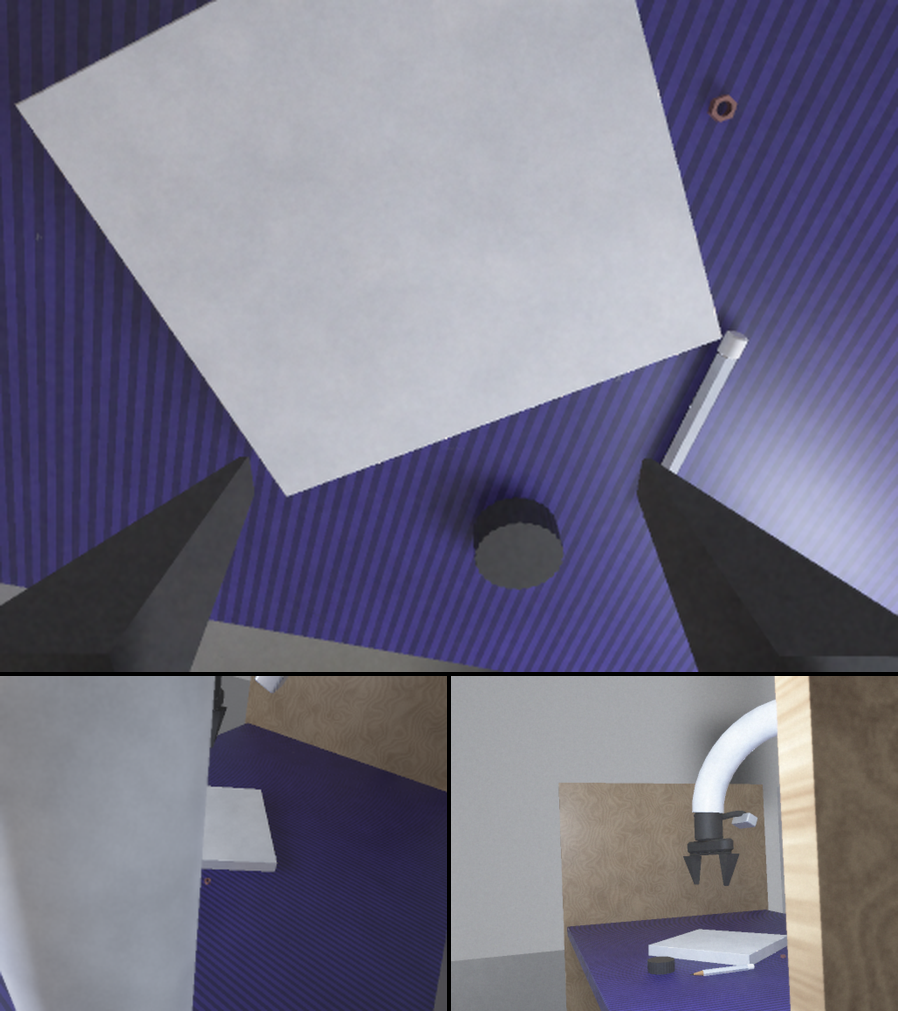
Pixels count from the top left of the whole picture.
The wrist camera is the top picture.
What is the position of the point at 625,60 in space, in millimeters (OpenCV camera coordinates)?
(69, -108, 229)

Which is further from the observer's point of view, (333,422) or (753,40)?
(333,422)

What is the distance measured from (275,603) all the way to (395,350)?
0.702 ft

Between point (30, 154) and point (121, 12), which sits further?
point (30, 154)

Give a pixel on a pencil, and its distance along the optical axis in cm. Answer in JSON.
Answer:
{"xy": [704, 399], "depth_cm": 31.0}

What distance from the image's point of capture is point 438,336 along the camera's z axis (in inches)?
10.96

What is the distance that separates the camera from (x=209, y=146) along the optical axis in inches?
9.49

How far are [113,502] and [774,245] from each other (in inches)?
15.32

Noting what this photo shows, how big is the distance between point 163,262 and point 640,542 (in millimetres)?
311

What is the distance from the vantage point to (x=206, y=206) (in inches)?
9.89

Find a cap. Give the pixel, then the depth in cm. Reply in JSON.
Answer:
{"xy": [517, 543], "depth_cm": 33.5}

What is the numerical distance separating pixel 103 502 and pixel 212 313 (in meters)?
0.16

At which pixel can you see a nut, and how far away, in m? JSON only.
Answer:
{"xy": [728, 110], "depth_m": 0.257}

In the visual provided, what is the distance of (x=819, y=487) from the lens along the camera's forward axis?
348 mm

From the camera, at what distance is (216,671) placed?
1659 mm

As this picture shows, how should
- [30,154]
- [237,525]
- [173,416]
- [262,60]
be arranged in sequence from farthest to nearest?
[173,416], [30,154], [262,60], [237,525]

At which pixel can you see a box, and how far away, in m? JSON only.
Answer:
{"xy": [390, 211], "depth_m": 0.253}

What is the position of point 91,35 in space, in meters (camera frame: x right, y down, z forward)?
(-0.149, -0.125, 0.244)

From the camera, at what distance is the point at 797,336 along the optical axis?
30.6 cm

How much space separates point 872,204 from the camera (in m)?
0.28

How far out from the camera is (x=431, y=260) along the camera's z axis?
0.861 ft
